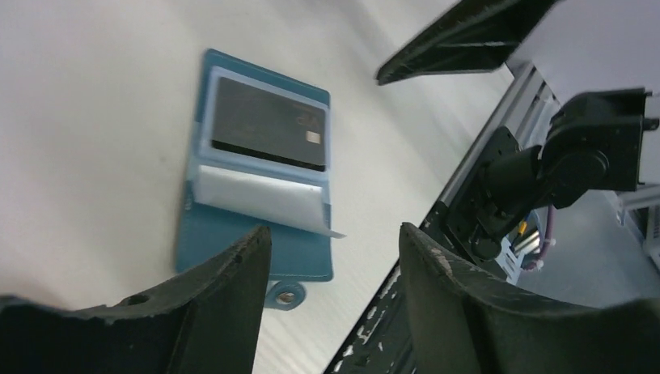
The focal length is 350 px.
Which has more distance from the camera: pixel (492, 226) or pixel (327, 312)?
pixel (492, 226)
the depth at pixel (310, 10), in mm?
323
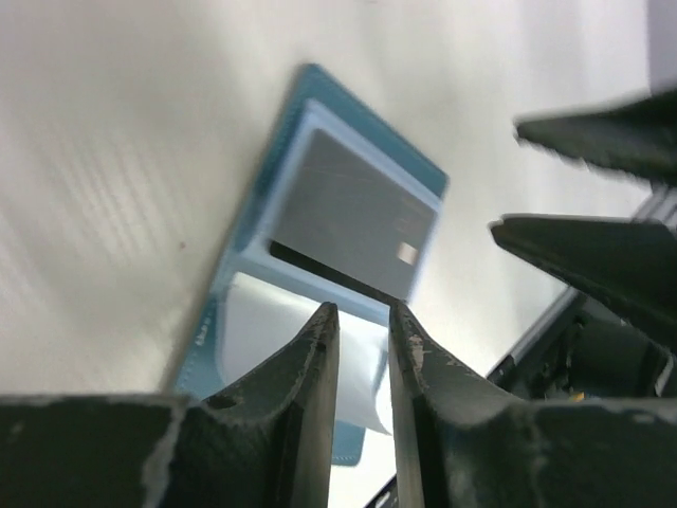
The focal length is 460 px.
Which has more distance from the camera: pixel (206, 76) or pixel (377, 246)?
pixel (377, 246)
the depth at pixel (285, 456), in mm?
56
